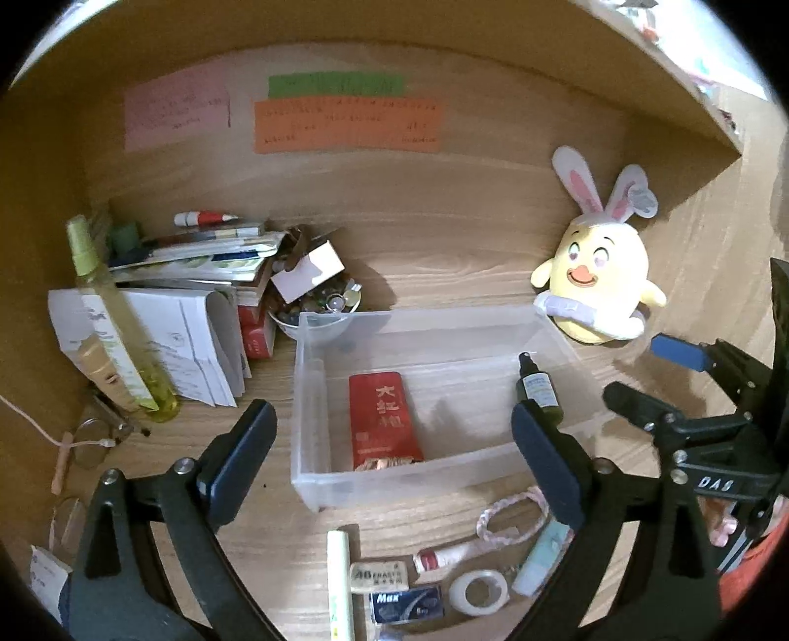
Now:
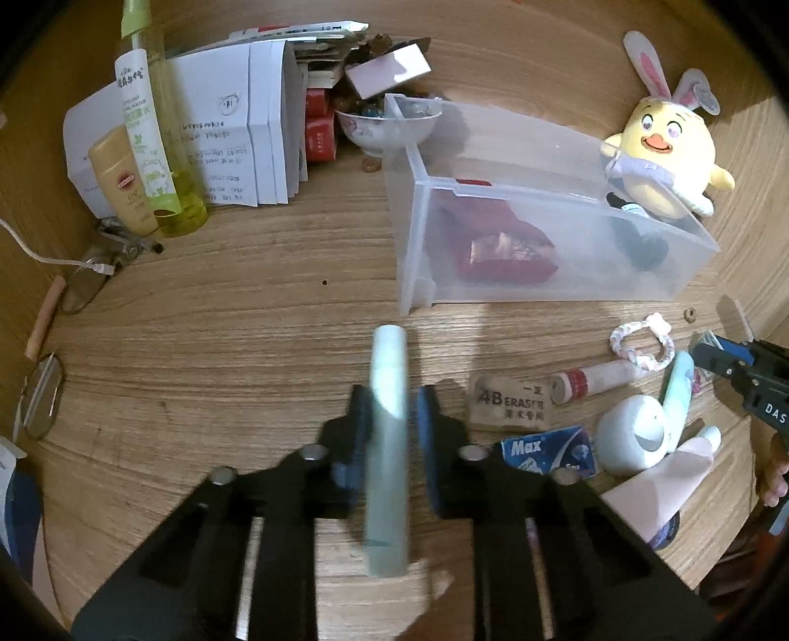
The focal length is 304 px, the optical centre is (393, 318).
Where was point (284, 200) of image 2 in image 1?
[233, 404]
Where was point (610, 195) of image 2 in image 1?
[522, 355]
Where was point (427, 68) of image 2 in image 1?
[340, 266]
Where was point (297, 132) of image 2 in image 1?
[235, 345]
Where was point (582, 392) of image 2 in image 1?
[433, 566]
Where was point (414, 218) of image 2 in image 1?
[299, 489]
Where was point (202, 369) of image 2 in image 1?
hidden
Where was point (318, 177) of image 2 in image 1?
[260, 373]
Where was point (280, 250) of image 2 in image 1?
hidden
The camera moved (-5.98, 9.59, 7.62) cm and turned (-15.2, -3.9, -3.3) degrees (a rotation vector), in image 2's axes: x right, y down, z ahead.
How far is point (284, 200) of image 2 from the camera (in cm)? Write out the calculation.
Same point in image 1: (233, 404)
Lens distortion: too large to triangulate
Depth by eye ≈ 21.3 cm
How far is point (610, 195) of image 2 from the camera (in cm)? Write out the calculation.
Same point in image 1: (522, 355)
Lens distortion: too large to triangulate
Depth by eye ≈ 23.4 cm
